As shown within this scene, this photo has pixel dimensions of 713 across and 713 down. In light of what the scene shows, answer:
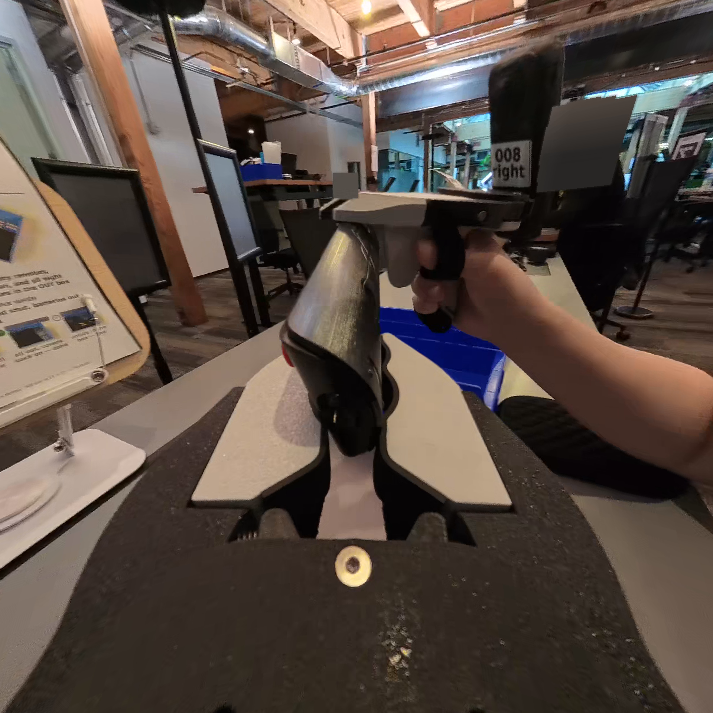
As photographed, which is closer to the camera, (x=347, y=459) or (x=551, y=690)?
(x=551, y=690)

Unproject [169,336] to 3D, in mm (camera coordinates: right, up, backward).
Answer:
(-1724, 184, -2764)

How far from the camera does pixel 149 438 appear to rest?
431 millimetres

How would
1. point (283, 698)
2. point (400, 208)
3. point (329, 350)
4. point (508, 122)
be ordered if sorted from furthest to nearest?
point (508, 122)
point (400, 208)
point (329, 350)
point (283, 698)

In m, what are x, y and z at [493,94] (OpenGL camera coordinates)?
(0.097, 0.185, -0.211)

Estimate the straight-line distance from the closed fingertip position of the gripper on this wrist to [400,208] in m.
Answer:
0.091

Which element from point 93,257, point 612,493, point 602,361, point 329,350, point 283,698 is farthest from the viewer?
point 93,257

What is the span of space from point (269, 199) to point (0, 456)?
2157mm

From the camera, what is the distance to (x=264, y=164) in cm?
207.7

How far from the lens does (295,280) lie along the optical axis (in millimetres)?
4496

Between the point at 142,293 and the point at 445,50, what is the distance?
5966 millimetres

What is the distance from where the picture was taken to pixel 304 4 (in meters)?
3.750

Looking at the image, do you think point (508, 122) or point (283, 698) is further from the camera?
point (508, 122)

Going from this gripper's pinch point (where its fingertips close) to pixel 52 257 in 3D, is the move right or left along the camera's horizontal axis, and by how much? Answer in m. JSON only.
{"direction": "left", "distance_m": 0.317}

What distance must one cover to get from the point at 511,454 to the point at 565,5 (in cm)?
641.8

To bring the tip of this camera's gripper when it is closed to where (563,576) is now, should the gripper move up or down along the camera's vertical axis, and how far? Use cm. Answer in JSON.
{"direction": "down", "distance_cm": 4.6}

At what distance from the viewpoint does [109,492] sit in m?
0.354

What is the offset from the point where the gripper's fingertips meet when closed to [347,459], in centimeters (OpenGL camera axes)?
(-1.1, -13.7, -22.9)

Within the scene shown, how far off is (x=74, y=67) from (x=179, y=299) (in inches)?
107.37

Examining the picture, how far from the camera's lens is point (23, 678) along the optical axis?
21.1cm

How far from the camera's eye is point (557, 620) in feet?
0.144

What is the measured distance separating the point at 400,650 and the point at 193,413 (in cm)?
51.3

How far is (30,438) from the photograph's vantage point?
1.596 m

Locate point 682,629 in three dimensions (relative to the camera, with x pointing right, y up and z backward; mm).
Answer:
(232, -194, -213)

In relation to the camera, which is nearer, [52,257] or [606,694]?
[606,694]

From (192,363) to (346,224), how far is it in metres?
2.403

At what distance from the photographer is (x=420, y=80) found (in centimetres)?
476.6
